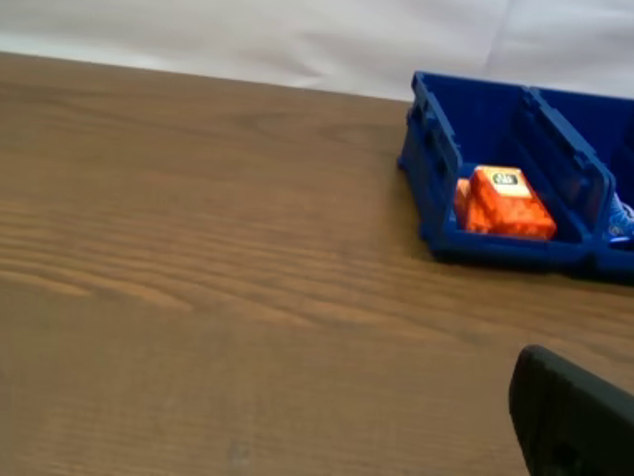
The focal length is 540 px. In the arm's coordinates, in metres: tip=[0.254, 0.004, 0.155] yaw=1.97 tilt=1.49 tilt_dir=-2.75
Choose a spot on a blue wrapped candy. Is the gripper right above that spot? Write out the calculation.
Blue wrapped candy: at (633, 223)
Spot straight below the gripper: below the picture
Error right in the picture ≈ 0.289 m
Error up in the picture ≈ 0.272 m
Picture right, in the arm's axes = (cos(yaw), sin(yaw)) = (cos(1.97), sin(1.97)) = (-0.389, 0.921)
Picture up, in the arm's axes = (-sin(yaw), cos(yaw)) = (-0.921, -0.389)
Move = error right × picture right + error up × picture up = 0.289 × (-0.389, 0.921) + 0.272 × (-0.921, -0.389) = (-0.363, 0.160) m
Target = tip + move = (0.254, 0.004) + (-0.363, 0.160) = (-0.109, 0.164) m
Length of the move = √((-0.363)² + 0.160²) = 0.397 m
Lined up (within 0.02 m)? 0.397 ≥ 0.02, so no
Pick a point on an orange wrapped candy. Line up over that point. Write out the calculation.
Orange wrapped candy: at (503, 202)
Spot straight below the gripper: below the picture
Error right in the picture ≈ 0.178 m
Error up in the picture ≈ 0.252 m
Picture right, in the arm's axes = (cos(yaw), sin(yaw)) = (cos(1.97), sin(1.97)) = (-0.389, 0.921)
Picture up, in the arm's axes = (-sin(yaw), cos(yaw)) = (-0.921, -0.389)
Move = error right × picture right + error up × picture up = 0.178 × (-0.389, 0.921) + 0.252 × (-0.921, -0.389) = (-0.301, 0.066) m
Target = tip + move = (0.254, 0.004) + (-0.301, 0.066) = (-0.047, 0.070) m
Length of the move = √((-0.301)² + 0.066²) = 0.308 m
Already lined up (within 0.02 m)? 0.308 ≥ 0.02, so no
